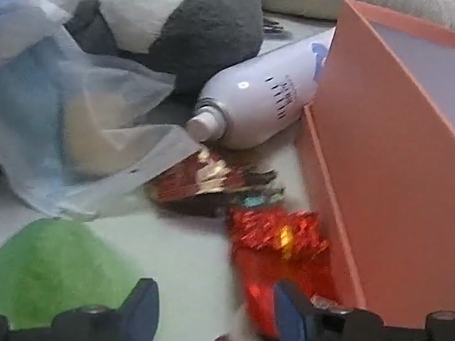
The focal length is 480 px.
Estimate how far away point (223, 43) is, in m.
0.329
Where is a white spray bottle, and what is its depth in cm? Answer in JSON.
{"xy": [259, 96], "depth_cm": 32.1}
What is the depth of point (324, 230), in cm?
27.1
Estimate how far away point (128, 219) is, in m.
0.269
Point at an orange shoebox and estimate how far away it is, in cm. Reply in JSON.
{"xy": [448, 151], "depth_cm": 16.2}
